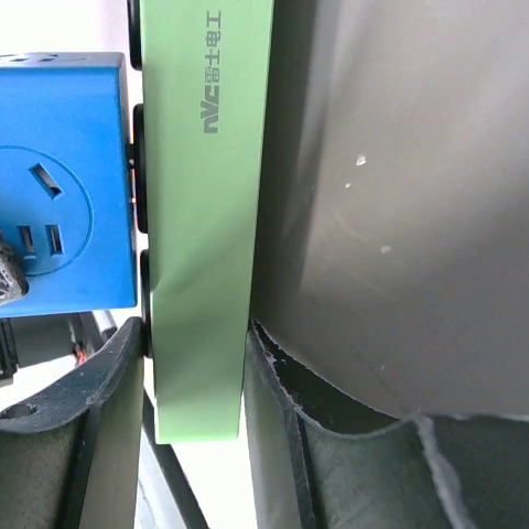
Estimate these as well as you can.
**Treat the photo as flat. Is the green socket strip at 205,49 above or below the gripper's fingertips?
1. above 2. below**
1

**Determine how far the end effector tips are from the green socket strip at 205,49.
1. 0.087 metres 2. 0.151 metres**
1

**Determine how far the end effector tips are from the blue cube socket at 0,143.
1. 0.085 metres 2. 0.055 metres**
1

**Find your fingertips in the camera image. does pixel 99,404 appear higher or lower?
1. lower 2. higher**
1

